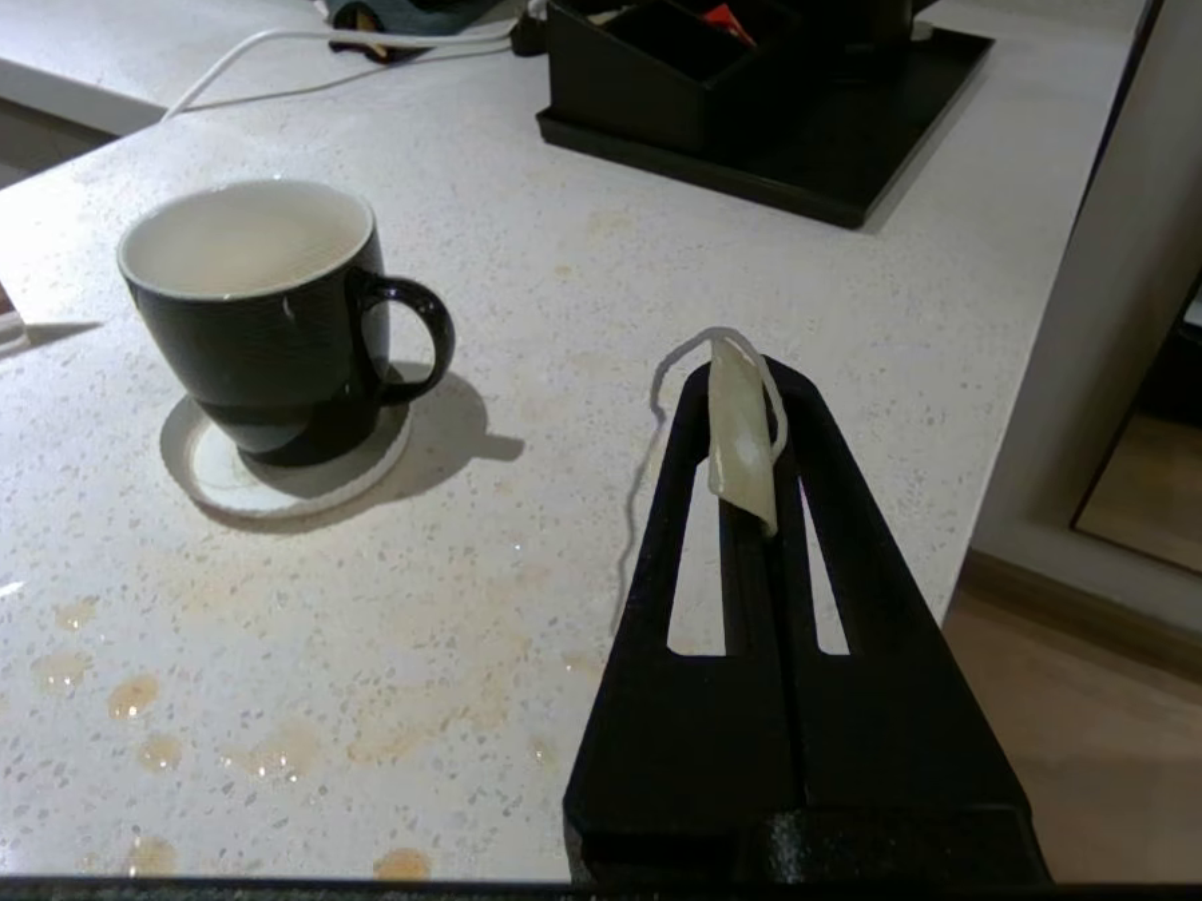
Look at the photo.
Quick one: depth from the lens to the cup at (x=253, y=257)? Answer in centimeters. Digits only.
33.4
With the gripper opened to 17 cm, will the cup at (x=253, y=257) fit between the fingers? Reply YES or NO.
YES
